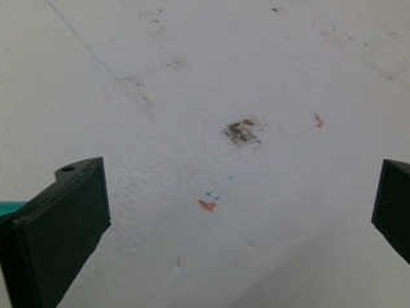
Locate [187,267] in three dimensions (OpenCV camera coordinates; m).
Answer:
(-0.008, 0.051, 0.125)

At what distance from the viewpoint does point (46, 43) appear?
0.651ft

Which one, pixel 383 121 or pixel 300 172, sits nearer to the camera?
pixel 300 172

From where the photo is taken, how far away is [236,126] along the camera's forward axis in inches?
6.83

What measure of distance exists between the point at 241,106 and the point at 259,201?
0.225ft

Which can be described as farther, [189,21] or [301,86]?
[189,21]

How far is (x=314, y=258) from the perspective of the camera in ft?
0.436

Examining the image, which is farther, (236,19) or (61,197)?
(236,19)

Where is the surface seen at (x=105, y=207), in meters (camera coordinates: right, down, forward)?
(-0.033, 0.018, 0.092)

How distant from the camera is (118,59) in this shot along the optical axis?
0.196 metres

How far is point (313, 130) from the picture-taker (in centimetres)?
18.0

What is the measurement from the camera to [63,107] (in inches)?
6.56

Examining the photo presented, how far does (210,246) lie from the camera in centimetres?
13.1

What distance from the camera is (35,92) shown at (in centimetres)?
17.1

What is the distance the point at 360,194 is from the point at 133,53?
0.579 ft

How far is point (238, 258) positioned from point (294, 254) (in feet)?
0.090

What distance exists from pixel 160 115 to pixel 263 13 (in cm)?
15.9
